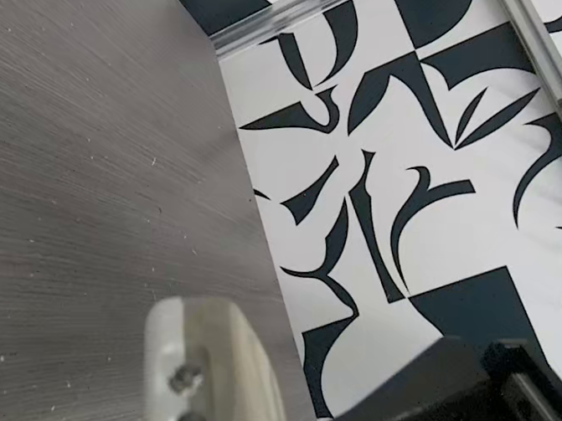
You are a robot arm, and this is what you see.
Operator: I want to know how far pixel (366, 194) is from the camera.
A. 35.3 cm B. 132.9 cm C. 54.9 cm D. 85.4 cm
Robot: D
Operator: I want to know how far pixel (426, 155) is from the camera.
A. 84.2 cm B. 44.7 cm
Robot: A
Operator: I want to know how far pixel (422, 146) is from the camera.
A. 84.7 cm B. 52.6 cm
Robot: A
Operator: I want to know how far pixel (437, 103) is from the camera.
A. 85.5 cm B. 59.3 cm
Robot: A
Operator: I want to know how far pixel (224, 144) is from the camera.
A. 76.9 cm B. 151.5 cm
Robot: A
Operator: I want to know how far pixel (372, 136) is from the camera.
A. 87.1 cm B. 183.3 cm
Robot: A
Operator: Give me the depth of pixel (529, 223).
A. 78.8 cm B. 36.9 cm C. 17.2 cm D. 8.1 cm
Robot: A
